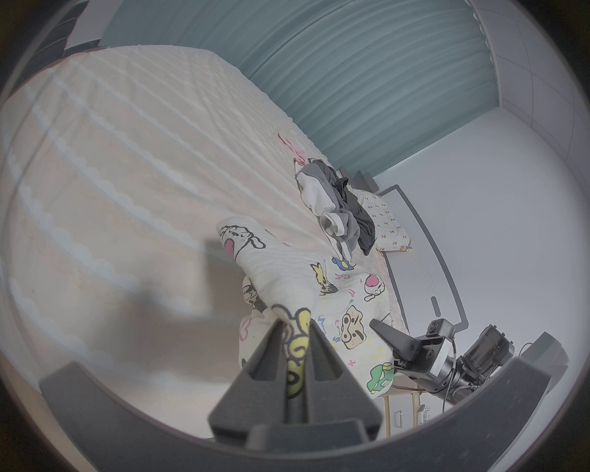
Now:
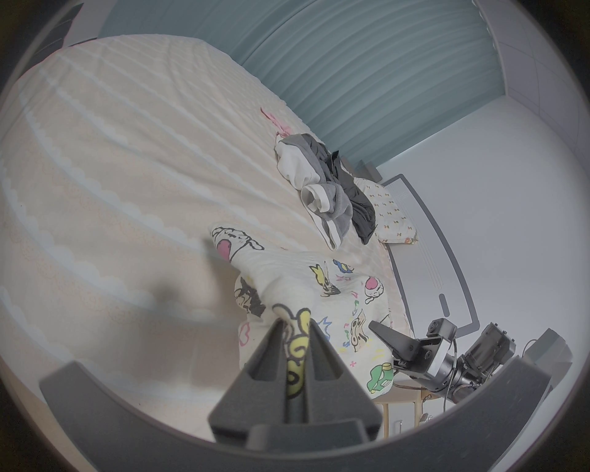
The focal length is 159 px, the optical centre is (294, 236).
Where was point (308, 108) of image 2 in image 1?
[312, 121]
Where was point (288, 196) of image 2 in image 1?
[312, 223]
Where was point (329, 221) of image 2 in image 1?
[342, 242]
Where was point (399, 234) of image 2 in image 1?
[394, 242]
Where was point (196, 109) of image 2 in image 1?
[236, 146]
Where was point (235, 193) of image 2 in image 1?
[282, 229]
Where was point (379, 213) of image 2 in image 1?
[377, 224]
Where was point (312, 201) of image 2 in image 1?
[329, 226]
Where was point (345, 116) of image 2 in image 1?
[346, 129]
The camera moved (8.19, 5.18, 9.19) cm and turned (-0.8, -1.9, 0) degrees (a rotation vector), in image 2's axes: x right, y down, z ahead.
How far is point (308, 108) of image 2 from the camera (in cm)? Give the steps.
Same point in image 1: (312, 121)
Lens distortion: too large to triangulate
Estimated depth ≈ 116.5 cm
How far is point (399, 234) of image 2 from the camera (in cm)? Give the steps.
Same point in image 1: (394, 242)
Lens distortion: too large to triangulate
Estimated depth ≈ 101.9 cm
